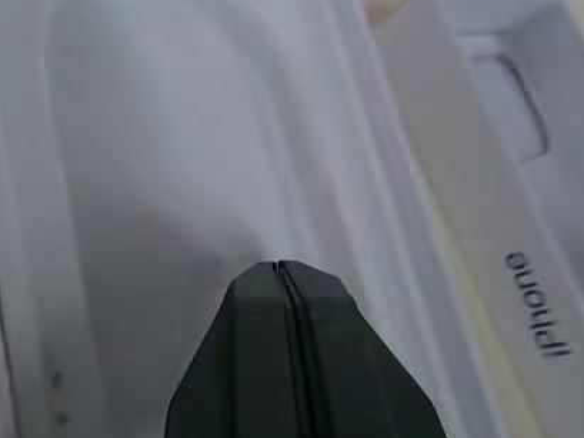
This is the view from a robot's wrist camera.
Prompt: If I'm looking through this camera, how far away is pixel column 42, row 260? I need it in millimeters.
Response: That's 80 mm.

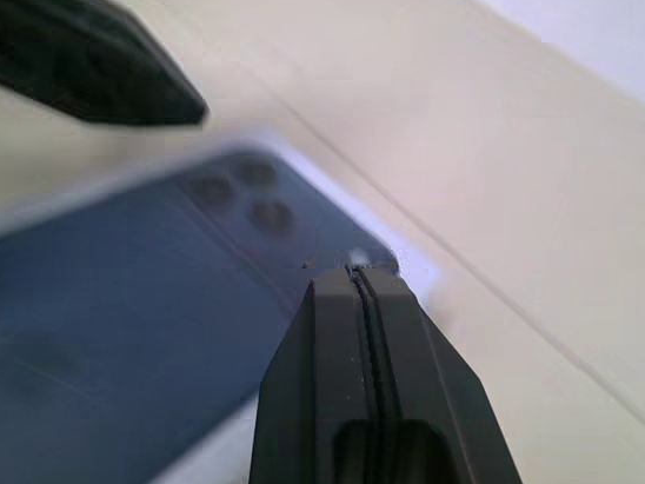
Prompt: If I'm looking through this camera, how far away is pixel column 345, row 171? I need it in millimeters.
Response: That's 234 mm.

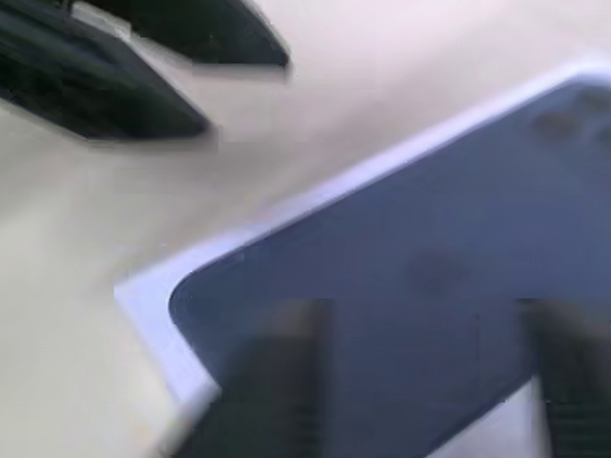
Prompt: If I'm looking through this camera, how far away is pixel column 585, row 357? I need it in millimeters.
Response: That's 73 mm.

